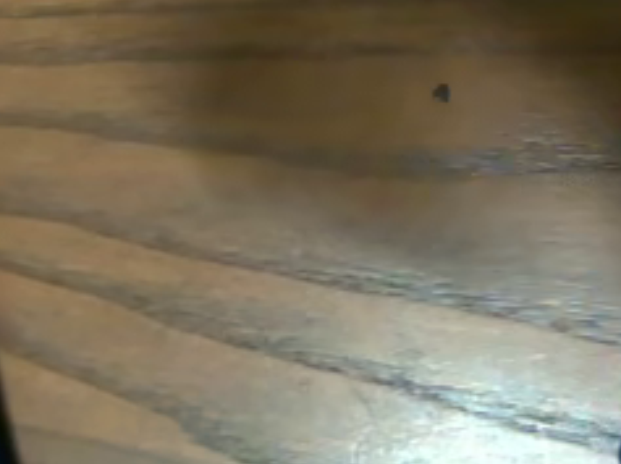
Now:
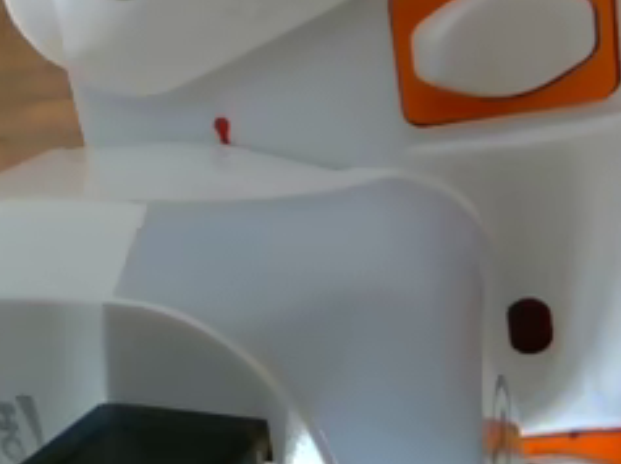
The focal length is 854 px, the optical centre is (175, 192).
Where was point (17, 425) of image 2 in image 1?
out of view
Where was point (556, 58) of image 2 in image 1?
out of view
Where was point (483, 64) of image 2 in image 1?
out of view
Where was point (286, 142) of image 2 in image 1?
out of view
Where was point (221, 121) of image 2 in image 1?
out of view
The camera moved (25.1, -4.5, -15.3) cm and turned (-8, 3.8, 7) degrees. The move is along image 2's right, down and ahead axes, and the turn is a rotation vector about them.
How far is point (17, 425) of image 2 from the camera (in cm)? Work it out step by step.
In image 1: out of view, so can't triangulate
Depth ~ 8.6 cm
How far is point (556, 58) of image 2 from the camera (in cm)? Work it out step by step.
In image 1: out of view, so can't triangulate
Depth ~ 8.5 cm
